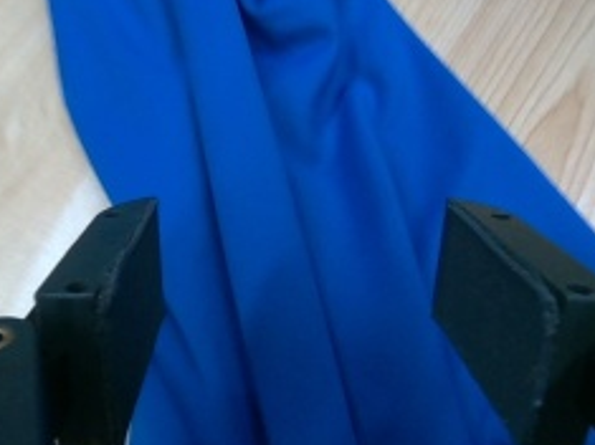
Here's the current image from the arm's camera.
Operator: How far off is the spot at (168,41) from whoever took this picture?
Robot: 188 mm
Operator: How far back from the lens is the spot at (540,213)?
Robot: 150 mm
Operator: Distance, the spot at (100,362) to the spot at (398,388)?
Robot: 80 mm
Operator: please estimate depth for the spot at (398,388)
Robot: 130 mm
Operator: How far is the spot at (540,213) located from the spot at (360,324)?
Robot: 57 mm
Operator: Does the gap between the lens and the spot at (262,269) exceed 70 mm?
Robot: Yes
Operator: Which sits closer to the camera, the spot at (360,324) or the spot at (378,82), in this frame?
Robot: The spot at (360,324)
